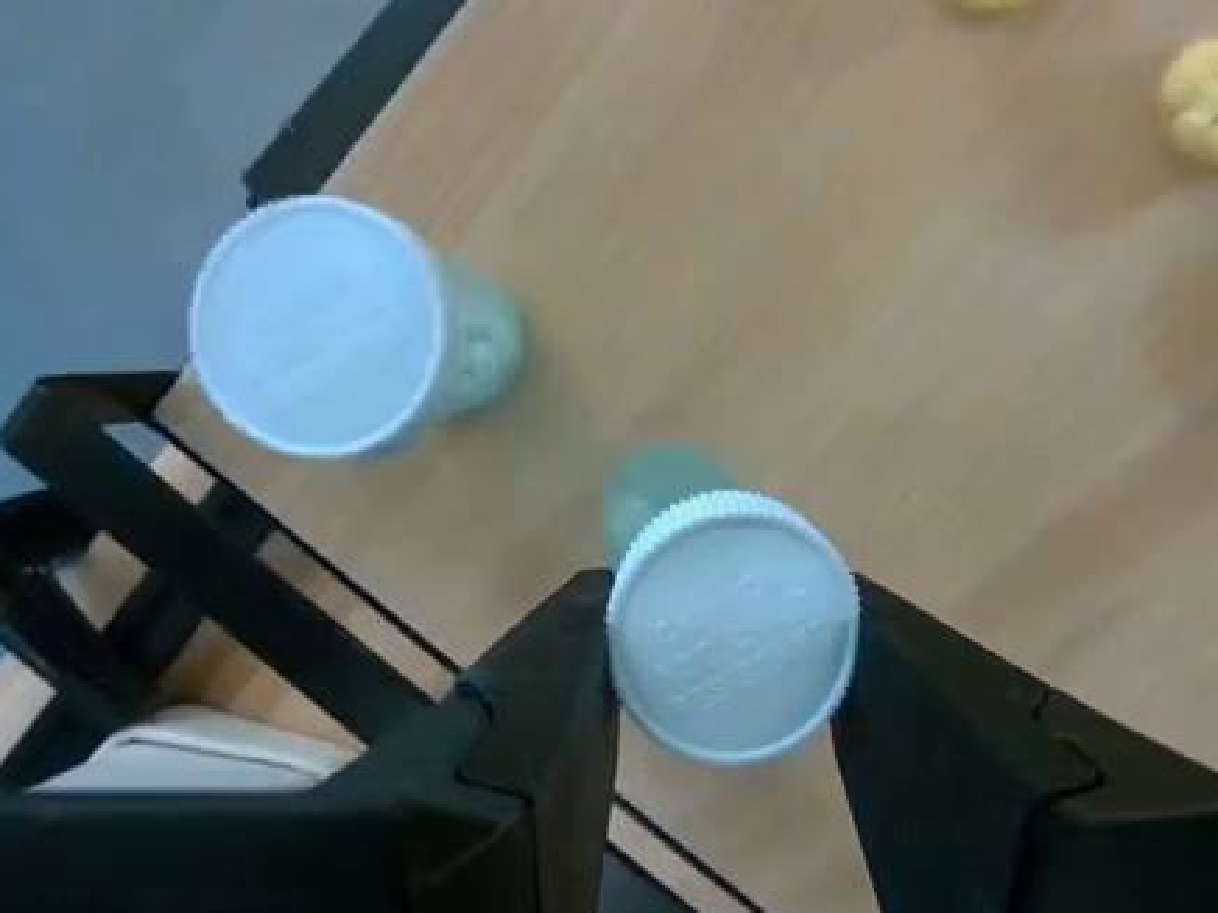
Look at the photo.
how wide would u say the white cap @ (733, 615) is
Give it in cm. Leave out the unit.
2.5
